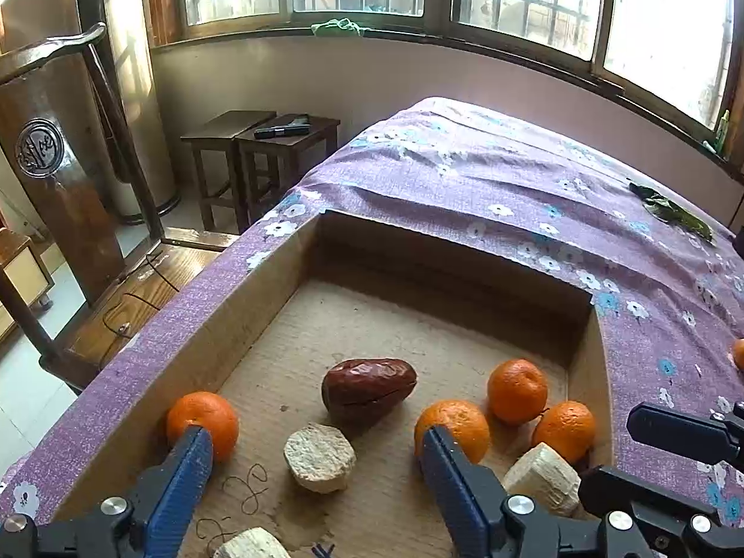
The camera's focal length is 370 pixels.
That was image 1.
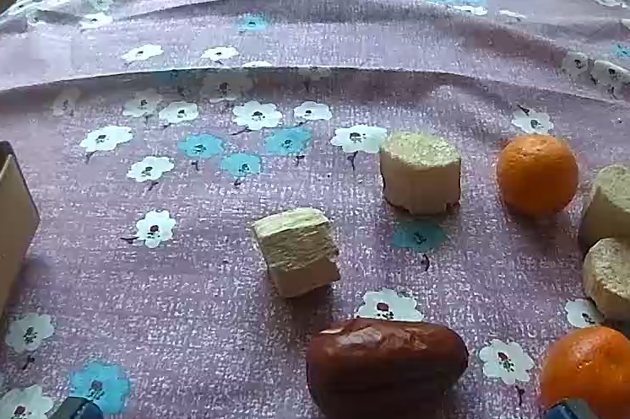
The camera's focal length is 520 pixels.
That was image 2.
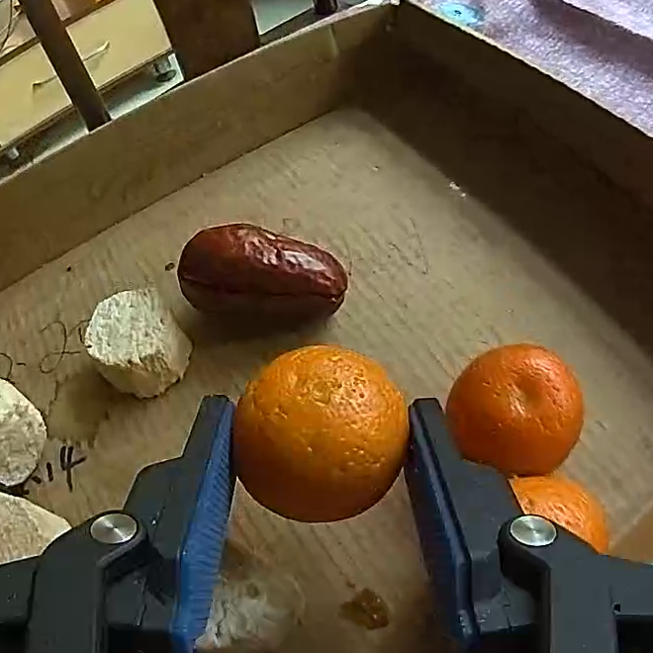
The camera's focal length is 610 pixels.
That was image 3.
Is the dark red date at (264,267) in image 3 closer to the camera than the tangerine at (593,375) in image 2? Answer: no
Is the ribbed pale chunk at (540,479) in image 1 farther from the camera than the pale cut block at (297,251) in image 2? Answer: no
